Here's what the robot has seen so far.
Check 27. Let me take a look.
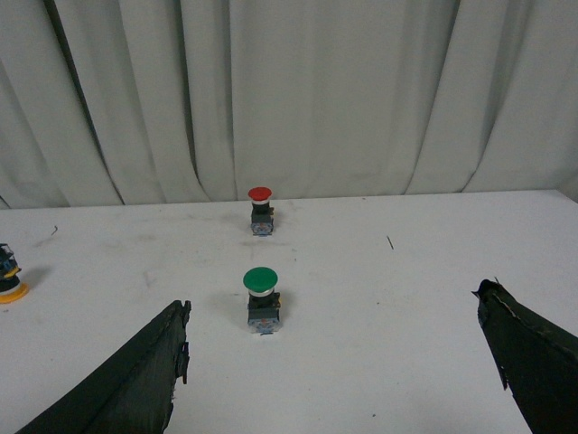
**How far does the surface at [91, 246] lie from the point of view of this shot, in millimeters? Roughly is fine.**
601 millimeters

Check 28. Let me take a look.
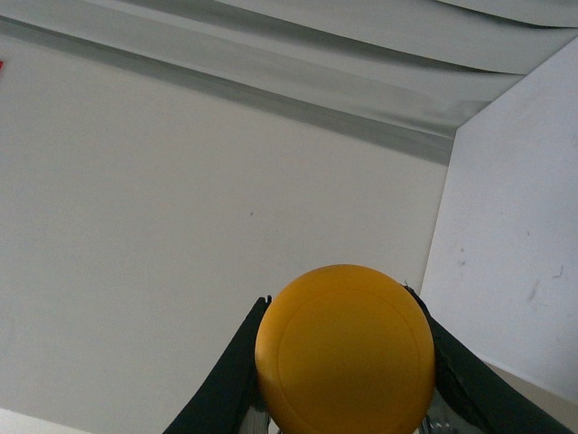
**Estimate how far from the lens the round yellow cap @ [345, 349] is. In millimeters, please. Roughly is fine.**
70 millimeters

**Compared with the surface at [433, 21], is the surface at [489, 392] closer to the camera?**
yep

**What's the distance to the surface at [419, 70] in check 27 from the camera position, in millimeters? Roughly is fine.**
584 millimeters

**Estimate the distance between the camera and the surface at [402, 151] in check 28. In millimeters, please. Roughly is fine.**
860 millimeters

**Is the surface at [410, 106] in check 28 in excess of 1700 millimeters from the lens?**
nope

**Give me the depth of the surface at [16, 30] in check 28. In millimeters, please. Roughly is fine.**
808 millimeters

